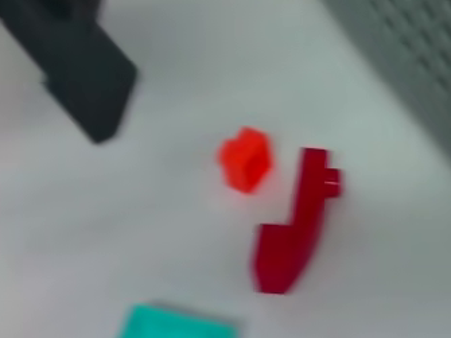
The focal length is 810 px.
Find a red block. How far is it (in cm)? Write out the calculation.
Pixel: (247, 154)
Endpoints: (228, 180), (264, 134)
Apparent size = sqrt((264 - 228)**2 + (180 - 134)**2) = 58 px
Physical size ~ 1.9 cm
Distance from the camera = focal length * physical size / apparent size = 810 * 1.9 / 58 = 26.5 cm
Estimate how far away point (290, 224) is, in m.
0.245
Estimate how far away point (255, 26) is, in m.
0.321
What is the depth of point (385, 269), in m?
0.248
